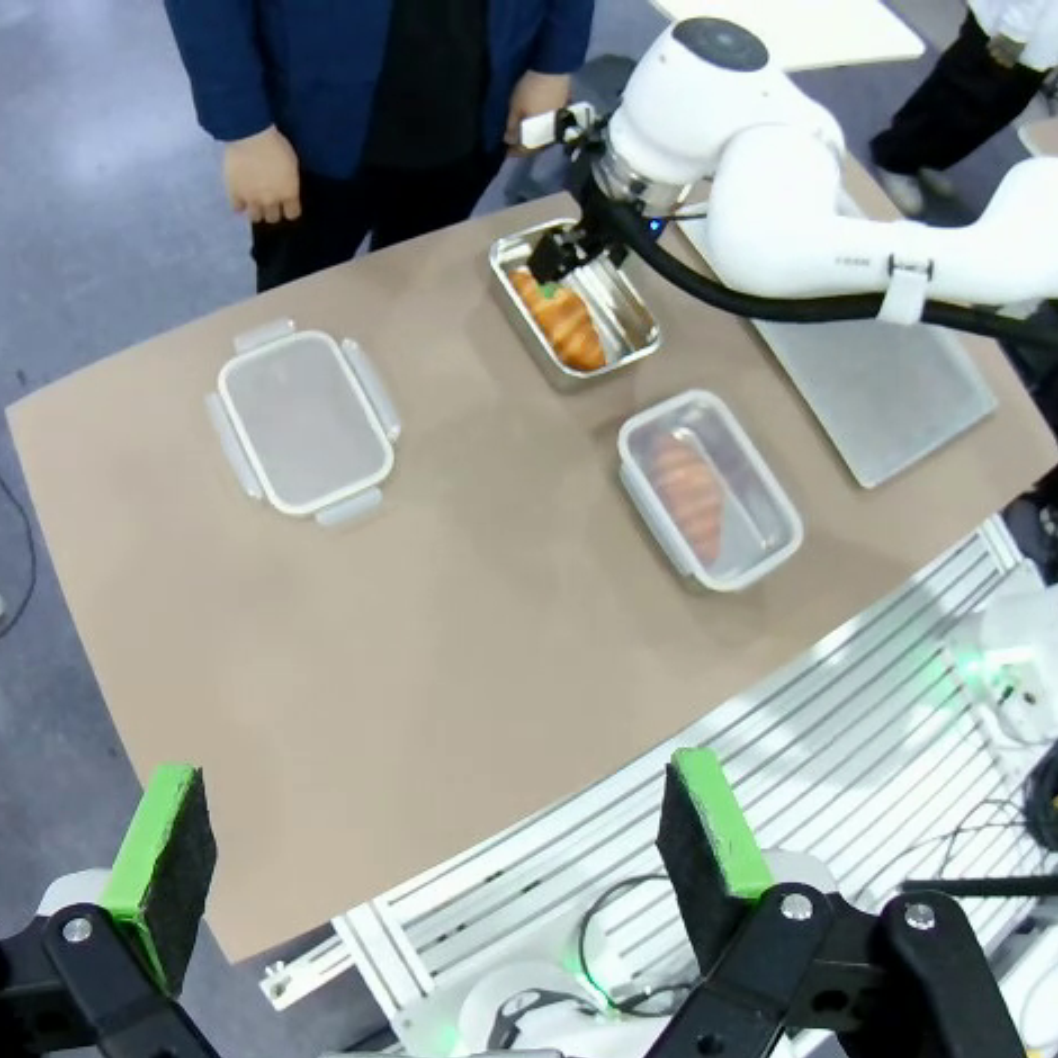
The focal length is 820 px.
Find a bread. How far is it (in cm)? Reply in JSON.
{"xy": [689, 489], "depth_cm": 80.6}
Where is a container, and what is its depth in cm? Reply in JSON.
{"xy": [755, 516], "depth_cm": 79.5}
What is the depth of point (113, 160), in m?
1.971
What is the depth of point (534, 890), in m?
0.810
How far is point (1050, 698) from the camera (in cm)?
84.2
